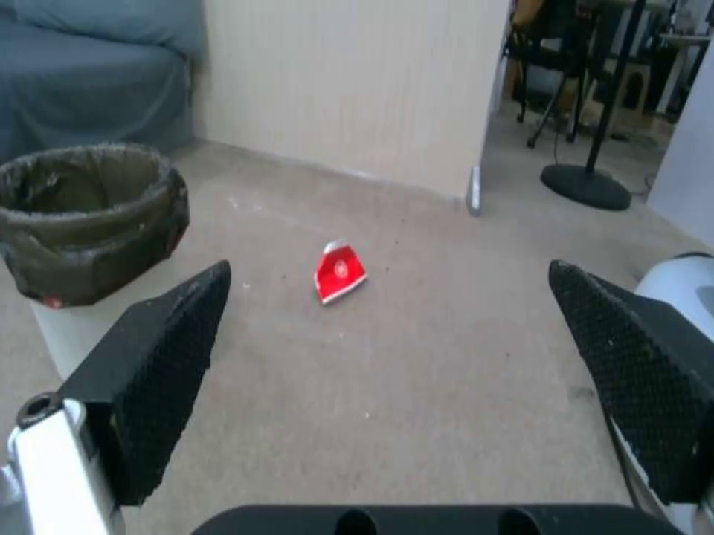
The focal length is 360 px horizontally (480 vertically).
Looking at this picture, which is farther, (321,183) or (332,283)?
(321,183)

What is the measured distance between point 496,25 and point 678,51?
4.67 metres

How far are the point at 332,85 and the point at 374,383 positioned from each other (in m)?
1.08

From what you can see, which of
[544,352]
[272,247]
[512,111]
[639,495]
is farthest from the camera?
[512,111]

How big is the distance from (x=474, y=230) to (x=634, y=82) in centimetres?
325.5

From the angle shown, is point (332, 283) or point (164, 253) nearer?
point (164, 253)

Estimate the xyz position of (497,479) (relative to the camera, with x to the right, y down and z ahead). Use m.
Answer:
(0.225, 0.256, 0.579)

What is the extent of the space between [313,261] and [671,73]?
5.39m

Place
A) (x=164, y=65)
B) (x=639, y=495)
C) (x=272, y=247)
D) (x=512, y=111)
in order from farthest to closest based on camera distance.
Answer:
(x=512, y=111) → (x=164, y=65) → (x=272, y=247) → (x=639, y=495)

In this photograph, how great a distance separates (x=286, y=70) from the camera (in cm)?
150.0

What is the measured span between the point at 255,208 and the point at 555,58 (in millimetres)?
2388

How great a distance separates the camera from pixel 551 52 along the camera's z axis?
2.52 meters

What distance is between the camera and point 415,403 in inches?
26.47

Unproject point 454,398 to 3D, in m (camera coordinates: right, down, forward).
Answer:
(0.186, 0.188, 0.692)

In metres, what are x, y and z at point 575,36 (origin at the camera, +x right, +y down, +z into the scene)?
(1.490, -1.186, 2.460)

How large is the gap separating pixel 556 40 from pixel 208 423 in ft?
9.55

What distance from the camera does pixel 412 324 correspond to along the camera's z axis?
33.20 inches

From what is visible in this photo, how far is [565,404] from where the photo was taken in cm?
71.1

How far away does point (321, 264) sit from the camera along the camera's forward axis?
88.4 cm

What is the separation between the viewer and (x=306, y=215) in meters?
1.20

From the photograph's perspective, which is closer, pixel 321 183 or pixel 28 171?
pixel 28 171

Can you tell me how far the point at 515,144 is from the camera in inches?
93.44

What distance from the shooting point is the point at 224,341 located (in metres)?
0.73
